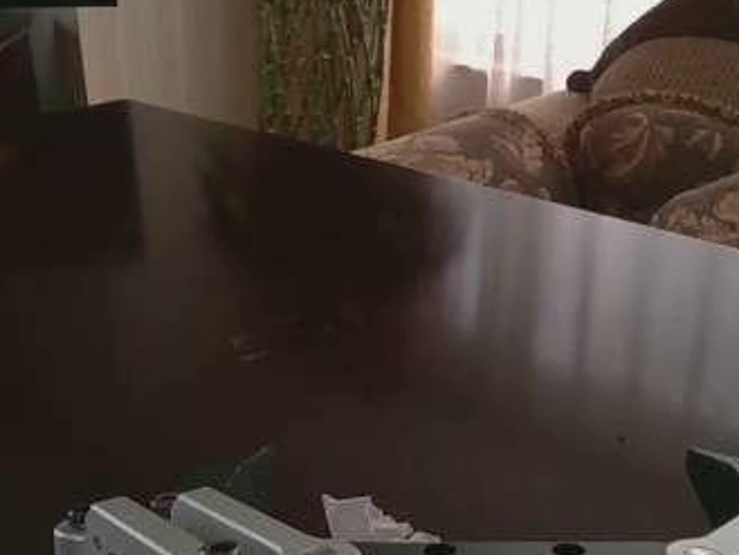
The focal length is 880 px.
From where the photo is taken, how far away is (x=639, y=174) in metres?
1.443

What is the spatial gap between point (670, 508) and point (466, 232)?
0.776 ft

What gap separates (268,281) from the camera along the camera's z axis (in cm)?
41.3

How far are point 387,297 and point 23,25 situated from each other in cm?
225.2

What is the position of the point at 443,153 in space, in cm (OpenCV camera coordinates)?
(11.9, -19.7, 139.2)

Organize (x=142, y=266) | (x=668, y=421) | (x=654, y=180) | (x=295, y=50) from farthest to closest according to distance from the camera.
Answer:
(x=295, y=50) → (x=654, y=180) → (x=142, y=266) → (x=668, y=421)

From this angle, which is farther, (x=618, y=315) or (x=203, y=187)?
(x=203, y=187)

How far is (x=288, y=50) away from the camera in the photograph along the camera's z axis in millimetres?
2077

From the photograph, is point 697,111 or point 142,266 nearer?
point 142,266

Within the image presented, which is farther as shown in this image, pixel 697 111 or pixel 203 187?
pixel 697 111

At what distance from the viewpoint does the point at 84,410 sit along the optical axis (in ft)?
1.029

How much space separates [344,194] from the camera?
0.530m

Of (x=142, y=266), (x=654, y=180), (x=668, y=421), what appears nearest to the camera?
(x=668, y=421)

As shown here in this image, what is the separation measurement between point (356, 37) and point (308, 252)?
1.665 metres

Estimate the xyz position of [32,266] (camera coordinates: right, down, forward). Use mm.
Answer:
(-158, -6, 429)

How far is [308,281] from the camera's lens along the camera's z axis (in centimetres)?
41.4

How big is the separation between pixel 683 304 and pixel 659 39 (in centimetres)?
139.7

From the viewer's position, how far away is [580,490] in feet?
0.885

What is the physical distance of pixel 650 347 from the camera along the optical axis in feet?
1.163

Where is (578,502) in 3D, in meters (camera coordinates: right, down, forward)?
(0.064, 0.068, 0.265)

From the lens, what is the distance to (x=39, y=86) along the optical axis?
2430 mm

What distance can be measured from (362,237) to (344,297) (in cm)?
7.6

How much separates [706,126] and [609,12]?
1007mm
